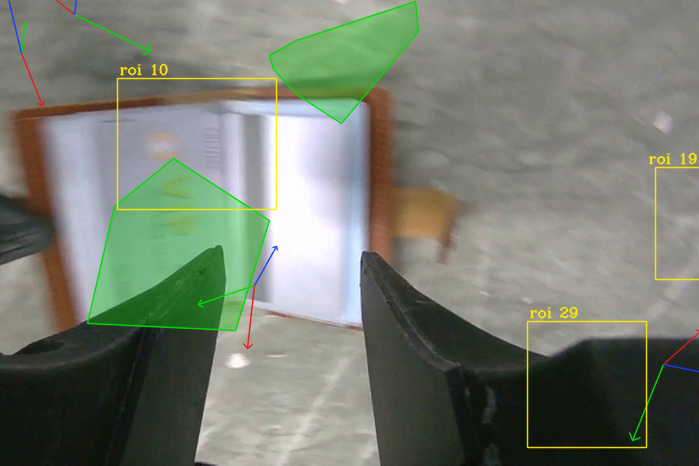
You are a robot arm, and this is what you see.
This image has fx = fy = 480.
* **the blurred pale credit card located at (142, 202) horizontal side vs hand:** Left.
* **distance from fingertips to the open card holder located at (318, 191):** 7 cm.
